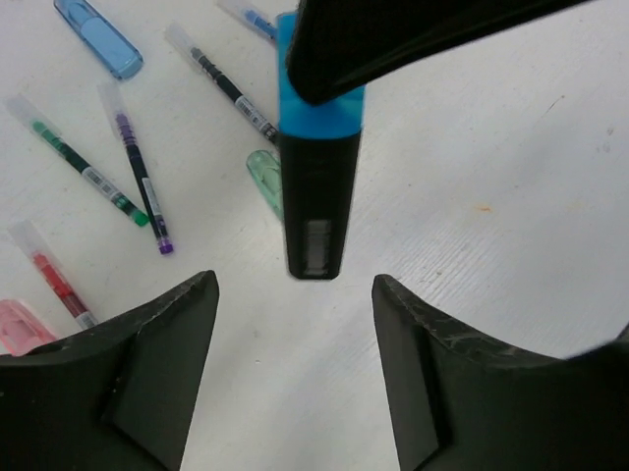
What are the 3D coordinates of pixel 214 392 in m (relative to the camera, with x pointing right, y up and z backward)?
(-0.066, -0.110, -0.275)

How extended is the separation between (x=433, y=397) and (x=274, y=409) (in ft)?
0.729

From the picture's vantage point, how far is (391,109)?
1.014 feet

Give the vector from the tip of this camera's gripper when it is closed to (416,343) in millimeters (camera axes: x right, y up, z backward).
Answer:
(31, -8, 59)

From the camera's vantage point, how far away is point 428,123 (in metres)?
0.309

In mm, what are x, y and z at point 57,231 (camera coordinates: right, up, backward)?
(-186, 6, -284)

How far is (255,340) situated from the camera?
0.281 meters

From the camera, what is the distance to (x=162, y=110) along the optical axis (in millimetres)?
300

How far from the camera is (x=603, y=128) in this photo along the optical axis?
0.316 metres

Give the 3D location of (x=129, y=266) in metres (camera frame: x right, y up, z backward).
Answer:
(-0.131, -0.020, -0.284)

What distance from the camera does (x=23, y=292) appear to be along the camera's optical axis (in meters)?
0.277

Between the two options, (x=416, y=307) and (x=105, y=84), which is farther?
(x=105, y=84)

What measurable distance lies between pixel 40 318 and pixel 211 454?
15.7 centimetres

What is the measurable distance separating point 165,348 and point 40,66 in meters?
0.310

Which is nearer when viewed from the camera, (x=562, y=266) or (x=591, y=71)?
(x=562, y=266)

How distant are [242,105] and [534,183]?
9.43 inches

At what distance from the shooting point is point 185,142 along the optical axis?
11.70 inches

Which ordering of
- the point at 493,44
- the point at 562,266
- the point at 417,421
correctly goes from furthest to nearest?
the point at 493,44, the point at 562,266, the point at 417,421

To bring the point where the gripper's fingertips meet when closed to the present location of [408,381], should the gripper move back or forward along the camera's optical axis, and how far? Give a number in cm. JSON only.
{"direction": "back", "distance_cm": 5.1}

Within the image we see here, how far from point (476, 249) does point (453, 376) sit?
25.3 cm

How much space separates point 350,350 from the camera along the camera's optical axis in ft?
0.930

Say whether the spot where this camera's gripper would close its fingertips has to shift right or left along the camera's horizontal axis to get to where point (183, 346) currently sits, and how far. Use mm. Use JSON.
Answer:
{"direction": "left", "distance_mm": 31}

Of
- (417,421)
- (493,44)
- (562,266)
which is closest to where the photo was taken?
(417,421)

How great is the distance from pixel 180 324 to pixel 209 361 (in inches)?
7.13

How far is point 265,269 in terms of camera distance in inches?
11.35

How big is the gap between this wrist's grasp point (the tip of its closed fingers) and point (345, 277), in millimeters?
146

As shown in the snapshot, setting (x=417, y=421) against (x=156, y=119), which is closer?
(x=417, y=421)
